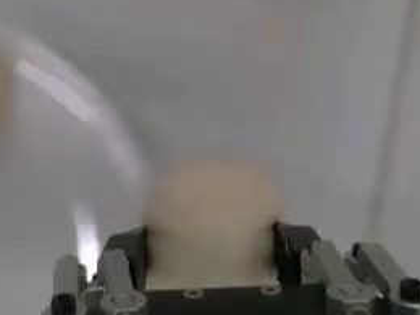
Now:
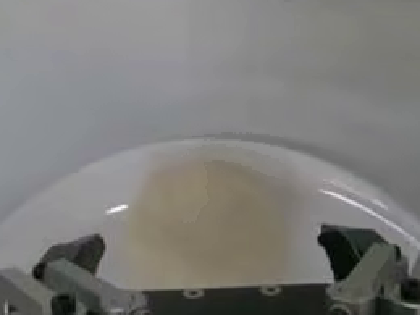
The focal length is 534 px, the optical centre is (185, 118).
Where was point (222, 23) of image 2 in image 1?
out of view
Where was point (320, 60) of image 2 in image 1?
out of view
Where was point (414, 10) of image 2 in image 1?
out of view
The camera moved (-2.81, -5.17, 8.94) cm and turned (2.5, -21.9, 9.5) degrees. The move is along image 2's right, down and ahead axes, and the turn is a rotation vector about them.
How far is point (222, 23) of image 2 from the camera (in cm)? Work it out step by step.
In image 1: out of view, so can't triangulate
Estimated depth ~ 32.0 cm
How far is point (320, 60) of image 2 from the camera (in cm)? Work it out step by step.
In image 1: out of view, so can't triangulate
Estimated depth ~ 31.4 cm
